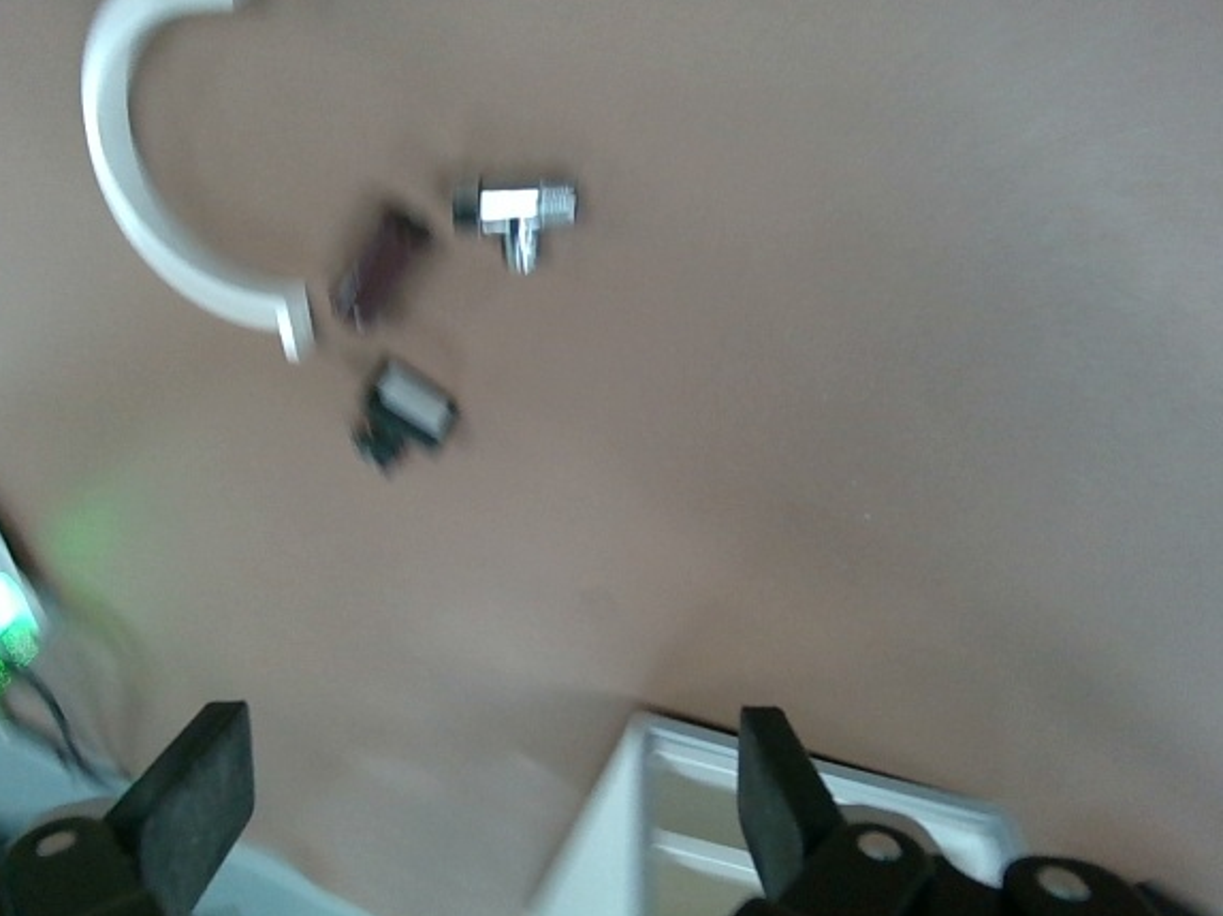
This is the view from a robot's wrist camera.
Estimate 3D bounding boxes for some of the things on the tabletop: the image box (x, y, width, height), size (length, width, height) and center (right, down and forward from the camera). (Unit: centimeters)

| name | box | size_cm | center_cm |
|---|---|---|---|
| silver metal tee fitting | [452, 181, 124, 94] | [5.6, 4.1, 2.0] | [-4.4, -11.1, 38.9] |

